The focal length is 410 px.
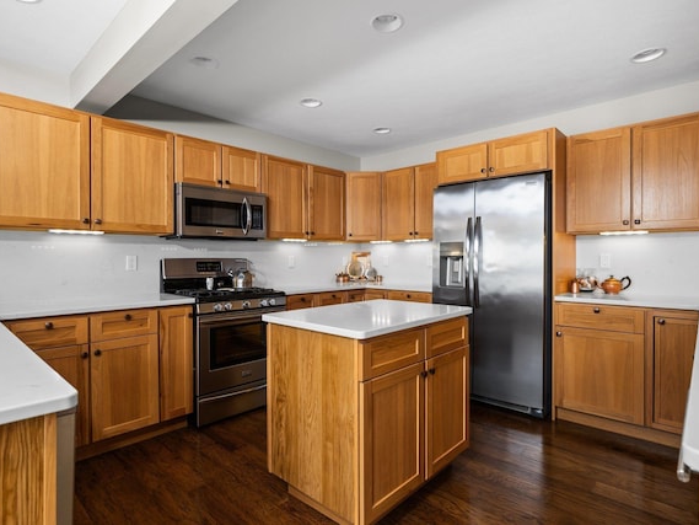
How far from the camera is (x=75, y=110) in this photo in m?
2.78

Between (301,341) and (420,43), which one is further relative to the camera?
(420,43)

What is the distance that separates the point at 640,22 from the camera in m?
2.21

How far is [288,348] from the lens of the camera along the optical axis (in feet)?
6.78

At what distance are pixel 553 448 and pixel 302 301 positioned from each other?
231 cm

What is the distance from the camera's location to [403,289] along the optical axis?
416 centimetres

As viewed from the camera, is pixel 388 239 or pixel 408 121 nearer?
pixel 408 121

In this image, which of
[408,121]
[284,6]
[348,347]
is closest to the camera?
[348,347]

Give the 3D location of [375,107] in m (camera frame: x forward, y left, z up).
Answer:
(3.55, -0.22, 1.34)

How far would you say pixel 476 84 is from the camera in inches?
119

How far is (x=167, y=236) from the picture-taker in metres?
3.38

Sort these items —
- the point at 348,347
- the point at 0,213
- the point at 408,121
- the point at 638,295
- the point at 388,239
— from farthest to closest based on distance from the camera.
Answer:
the point at 388,239 → the point at 408,121 → the point at 638,295 → the point at 0,213 → the point at 348,347

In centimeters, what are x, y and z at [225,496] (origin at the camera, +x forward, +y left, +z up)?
(217, 65, -122)

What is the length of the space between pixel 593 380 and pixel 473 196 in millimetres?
1703

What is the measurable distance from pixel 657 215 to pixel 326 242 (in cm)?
320

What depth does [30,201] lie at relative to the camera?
258 cm

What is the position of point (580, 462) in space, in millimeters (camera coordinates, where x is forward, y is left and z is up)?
(2445, -1394, -1208)

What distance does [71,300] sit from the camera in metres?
2.91

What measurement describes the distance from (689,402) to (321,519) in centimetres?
169

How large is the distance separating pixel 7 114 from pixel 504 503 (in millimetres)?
3526

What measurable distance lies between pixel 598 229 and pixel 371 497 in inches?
104

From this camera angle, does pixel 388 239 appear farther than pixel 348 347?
Yes

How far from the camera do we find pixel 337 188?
4.62 m
